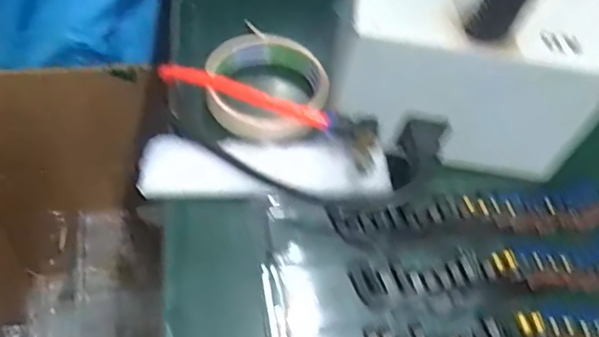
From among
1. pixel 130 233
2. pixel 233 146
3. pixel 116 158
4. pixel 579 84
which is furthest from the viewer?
pixel 130 233

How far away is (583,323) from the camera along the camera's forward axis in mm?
352

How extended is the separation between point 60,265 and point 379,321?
2.202 feet

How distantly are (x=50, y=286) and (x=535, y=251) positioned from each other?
0.724 meters

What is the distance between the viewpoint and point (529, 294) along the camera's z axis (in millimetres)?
356

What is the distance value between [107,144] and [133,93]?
11.7cm

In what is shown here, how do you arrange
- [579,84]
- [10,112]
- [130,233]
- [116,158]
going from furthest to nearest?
[130,233]
[116,158]
[10,112]
[579,84]

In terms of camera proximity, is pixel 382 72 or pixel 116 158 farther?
pixel 116 158

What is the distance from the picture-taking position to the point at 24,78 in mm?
662

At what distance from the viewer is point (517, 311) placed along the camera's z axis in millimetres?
348

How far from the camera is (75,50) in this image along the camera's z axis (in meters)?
0.674

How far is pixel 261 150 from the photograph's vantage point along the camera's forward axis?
0.385 meters

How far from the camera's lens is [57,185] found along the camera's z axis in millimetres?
851

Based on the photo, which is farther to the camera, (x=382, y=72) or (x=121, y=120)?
(x=121, y=120)

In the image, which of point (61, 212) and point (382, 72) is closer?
point (382, 72)

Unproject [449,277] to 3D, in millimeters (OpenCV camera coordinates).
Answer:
(91, 67, 354)

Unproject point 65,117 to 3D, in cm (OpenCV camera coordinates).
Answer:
(-30.6, -6.6, 73.2)

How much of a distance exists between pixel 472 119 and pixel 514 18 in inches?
2.61

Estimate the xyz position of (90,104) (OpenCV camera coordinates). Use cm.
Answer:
(-26.6, -8.1, 71.6)

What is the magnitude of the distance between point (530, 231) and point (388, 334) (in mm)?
126

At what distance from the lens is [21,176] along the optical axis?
2.725ft

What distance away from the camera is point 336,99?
374 millimetres

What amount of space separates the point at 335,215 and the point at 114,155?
52.3cm
